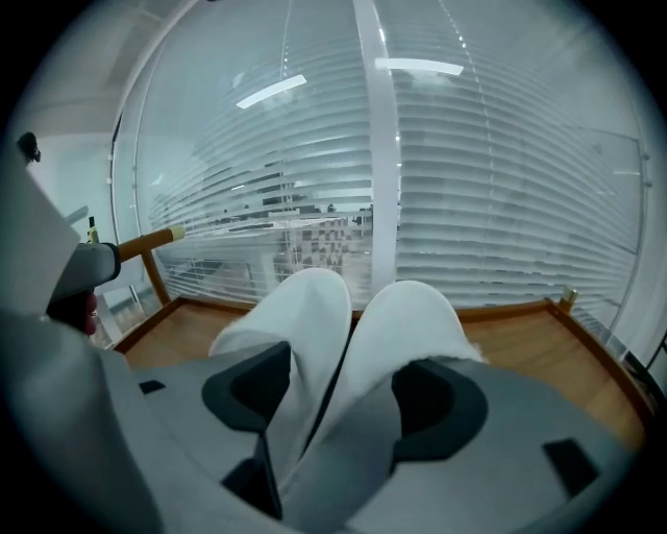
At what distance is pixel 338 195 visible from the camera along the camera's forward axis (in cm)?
23.4

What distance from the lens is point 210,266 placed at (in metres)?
0.37

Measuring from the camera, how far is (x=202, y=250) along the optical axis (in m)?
0.36

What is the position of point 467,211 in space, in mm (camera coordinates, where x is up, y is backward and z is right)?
(82, -186, 193)

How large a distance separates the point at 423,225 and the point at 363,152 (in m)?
0.14

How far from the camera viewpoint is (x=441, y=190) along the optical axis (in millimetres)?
188

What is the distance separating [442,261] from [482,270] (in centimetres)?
7.6

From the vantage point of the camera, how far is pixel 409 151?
181 mm

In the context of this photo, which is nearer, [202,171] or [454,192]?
[454,192]

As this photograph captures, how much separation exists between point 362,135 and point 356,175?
0.209ft

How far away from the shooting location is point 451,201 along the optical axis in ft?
0.62

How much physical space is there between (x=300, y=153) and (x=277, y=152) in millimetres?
47

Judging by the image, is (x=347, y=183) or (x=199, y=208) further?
(x=199, y=208)

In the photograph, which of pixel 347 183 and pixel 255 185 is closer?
pixel 347 183

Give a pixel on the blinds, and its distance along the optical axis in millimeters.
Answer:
(468, 188), 175 millimeters

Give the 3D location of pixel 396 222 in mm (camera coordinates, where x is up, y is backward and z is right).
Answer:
(62, -207, 83)

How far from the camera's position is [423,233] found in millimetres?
214

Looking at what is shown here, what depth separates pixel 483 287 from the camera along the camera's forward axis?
21.1 centimetres
